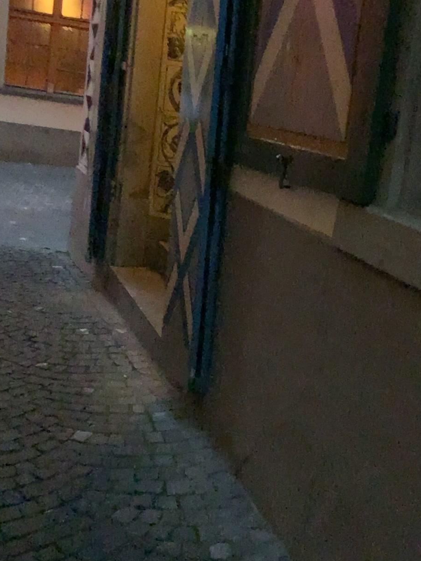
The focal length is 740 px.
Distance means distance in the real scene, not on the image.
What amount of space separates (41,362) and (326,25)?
7.42 ft

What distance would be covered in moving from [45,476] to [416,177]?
162 centimetres

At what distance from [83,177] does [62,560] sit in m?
2.94

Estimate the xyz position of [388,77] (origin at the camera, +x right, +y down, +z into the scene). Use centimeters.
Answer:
(44, -50, 179)

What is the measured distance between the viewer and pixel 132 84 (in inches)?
175

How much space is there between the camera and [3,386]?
3.30 metres

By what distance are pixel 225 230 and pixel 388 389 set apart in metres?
1.15

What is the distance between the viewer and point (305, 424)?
2.16 metres

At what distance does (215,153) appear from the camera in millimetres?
2700

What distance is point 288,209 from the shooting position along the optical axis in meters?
2.31

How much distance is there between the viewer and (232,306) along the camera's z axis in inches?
107

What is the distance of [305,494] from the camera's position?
7.08ft

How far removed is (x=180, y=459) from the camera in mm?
2759

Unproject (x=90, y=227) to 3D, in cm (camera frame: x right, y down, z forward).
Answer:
(-78, -35, 479)

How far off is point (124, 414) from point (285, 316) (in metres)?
1.11

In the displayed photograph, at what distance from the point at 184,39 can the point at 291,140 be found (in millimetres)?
919

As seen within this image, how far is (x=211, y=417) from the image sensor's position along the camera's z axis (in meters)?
2.95

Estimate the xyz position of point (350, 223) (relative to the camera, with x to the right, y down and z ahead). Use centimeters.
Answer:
(37, -15, 192)
